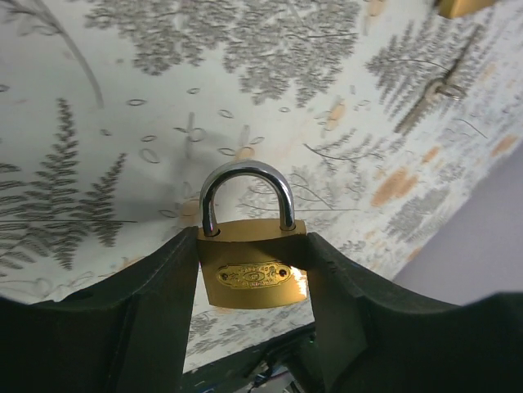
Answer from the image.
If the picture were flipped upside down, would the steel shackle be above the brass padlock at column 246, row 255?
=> No
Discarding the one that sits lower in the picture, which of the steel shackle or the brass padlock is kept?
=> The steel shackle
